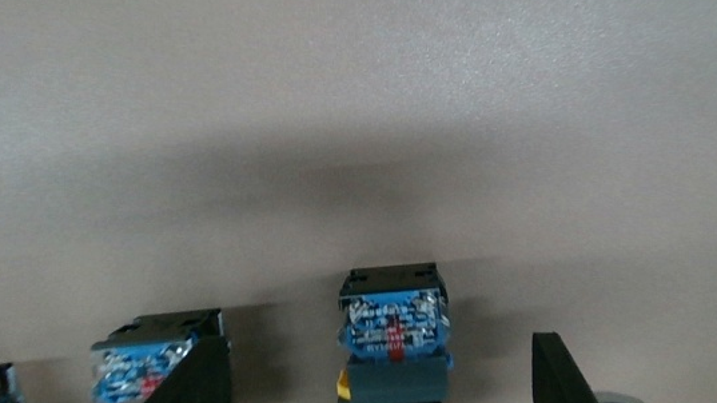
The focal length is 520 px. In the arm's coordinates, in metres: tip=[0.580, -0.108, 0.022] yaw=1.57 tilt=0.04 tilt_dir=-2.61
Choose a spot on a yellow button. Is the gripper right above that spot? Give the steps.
Yellow button: at (343, 384)
Where the gripper would land: (382, 330)
Error right in the image: about -0.014 m
Error up in the image: about -0.021 m
Image right, in the arm's axes = (cos(yaw), sin(yaw)) = (cos(1.57), sin(1.57)) = (0.001, 1.000)
Image up, in the arm's axes = (-sin(yaw), cos(yaw)) = (-1.000, 0.001)
Move = error right * image right + error up * image up = -0.014 * (0.001, 1.000) + (-0.021) * (-1.000, 0.001) = (0.021, -0.014) m
New position = tip + move = (0.580, -0.108) + (0.021, -0.014) = (0.601, -0.122) m
Length of the move = sqrt(0.021^2 + (-0.014)^2) = 0.025 m
Lined up (within 0.02 m)? 0.025 >= 0.02, so no
